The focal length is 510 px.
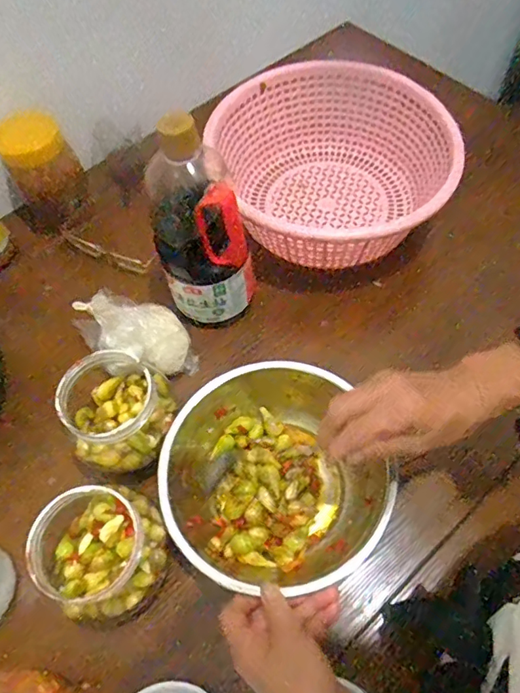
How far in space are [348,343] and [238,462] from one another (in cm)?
20.6

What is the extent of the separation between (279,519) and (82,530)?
7.30 inches

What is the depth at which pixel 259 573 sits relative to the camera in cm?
47.6

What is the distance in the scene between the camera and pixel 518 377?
36.8 cm

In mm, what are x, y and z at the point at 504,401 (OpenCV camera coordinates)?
(179, 40, 368)

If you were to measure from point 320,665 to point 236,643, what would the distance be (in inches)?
2.64

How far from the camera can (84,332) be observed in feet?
2.02

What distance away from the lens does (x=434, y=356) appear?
60.4 centimetres

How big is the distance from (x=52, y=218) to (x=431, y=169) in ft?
1.64

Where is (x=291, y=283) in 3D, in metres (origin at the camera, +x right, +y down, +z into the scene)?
(0.041, -0.082, 0.659)

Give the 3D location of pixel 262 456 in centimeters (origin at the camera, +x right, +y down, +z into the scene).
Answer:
(0.3, 11.6, 53.6)

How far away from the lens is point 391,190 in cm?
72.7

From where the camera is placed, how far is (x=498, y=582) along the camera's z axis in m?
0.43

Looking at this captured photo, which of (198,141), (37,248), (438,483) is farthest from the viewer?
(37,248)

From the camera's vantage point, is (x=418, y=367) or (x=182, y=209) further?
(x=418, y=367)

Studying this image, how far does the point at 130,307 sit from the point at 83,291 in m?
0.18

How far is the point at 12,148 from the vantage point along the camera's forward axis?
2.050 feet

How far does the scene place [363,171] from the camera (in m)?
0.74

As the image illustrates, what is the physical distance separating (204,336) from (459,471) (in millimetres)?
325

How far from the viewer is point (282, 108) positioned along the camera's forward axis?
0.72 metres

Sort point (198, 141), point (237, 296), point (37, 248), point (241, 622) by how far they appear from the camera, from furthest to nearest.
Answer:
point (37, 248) > point (237, 296) > point (198, 141) > point (241, 622)

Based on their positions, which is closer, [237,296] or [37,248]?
[237,296]

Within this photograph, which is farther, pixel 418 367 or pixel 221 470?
pixel 418 367
